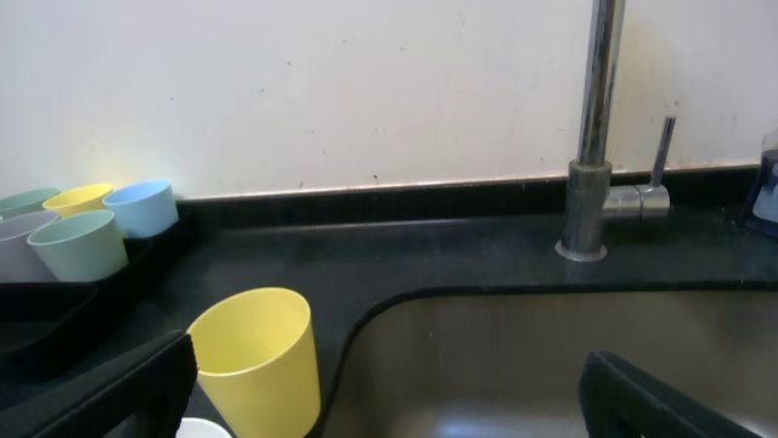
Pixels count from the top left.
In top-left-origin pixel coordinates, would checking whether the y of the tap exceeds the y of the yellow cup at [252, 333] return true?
no
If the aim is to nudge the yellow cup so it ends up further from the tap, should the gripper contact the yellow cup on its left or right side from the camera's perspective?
right
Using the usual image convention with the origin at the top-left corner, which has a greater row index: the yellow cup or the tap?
the yellow cup
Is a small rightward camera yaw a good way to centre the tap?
yes
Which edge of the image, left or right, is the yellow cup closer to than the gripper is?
left
